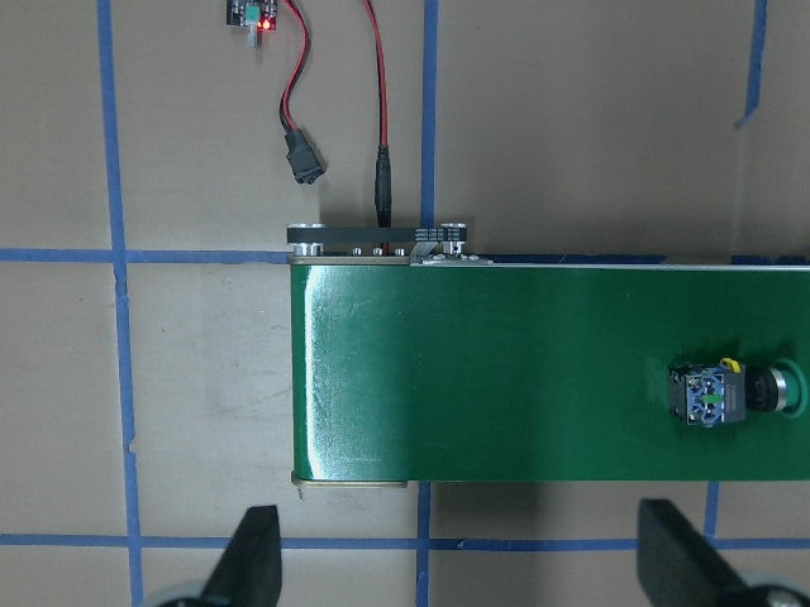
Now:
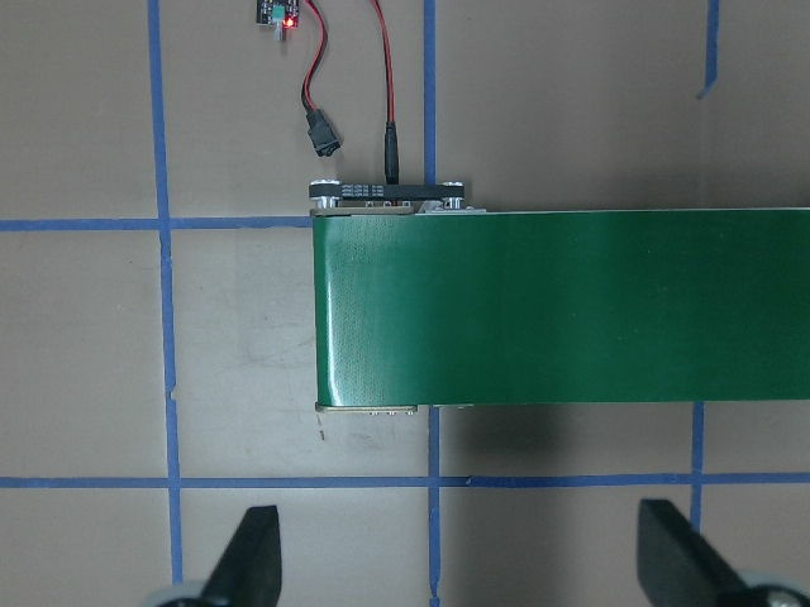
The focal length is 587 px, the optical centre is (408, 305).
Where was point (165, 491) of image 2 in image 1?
[124, 550]
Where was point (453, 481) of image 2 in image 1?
[444, 543]
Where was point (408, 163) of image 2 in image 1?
[402, 195]
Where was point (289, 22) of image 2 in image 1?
[265, 24]
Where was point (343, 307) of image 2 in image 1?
[324, 370]
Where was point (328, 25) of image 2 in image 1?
[311, 30]
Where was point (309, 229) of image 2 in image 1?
[287, 267]
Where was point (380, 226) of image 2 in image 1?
[368, 279]
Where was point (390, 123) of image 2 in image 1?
[382, 147]
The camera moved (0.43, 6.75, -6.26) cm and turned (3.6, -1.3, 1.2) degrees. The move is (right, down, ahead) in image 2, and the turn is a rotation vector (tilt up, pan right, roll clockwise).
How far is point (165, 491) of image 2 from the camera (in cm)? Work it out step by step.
In image 1: (124, 550)
Lens distortion: small
Corrected for the turn = (124, 550) rotated by (-3.6, 1.3, -1.2) degrees = (138, 598)
Disparity in y = 598 - 491 = 107 px
Pixels from centre = 598 - 305 = 293 px
Depth = (focal length × move down - pixels from centre × move ahead) / disparity = (587 × 6.75 - 293 × (-6.26)) / 107 = (3962.25 - (-1834.18)) / 107 = 5796.43 / 107 = 54.2 cm
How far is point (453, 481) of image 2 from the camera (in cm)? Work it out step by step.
In image 1: (444, 543)
Lens distortion: small
Corrected for the turn = (444, 543) rotated by (-3.6, 1.3, -1.2) degrees = (464, 587)
Disparity in y = 587 - 481 = 106 px
Pixels from centre = 587 - 305 = 282 px
Depth = (focal length × move down - pixels from centre × move ahead) / disparity = (587 × 6.75 - 282 × (-6.26)) / 106 = (3962.25 - (-1765.32)) / 106 = 5727.57 / 106 = 54.0 cm
